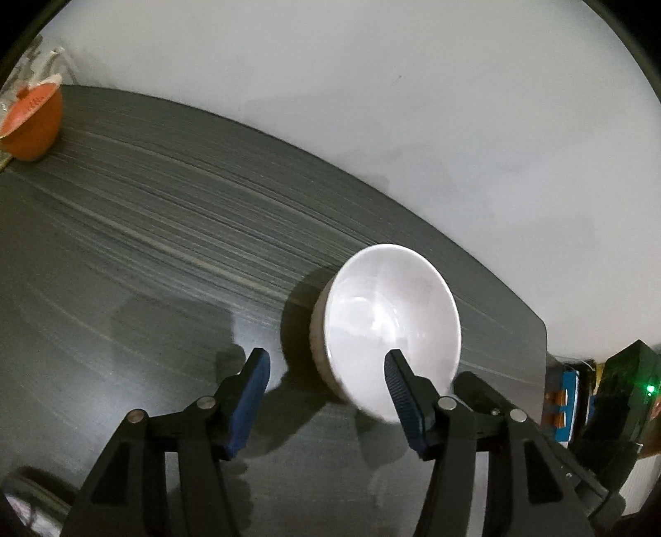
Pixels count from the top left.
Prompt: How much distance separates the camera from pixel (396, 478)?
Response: roughly 0.167 meters

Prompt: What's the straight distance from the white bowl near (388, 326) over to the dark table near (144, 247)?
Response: roughly 0.187 meters

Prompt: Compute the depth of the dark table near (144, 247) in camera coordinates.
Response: roughly 0.136 meters

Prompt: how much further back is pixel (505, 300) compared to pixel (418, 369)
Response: roughly 0.122 meters

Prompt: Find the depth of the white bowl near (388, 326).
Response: roughly 0.194 meters

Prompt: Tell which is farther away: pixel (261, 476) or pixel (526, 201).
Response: pixel (526, 201)

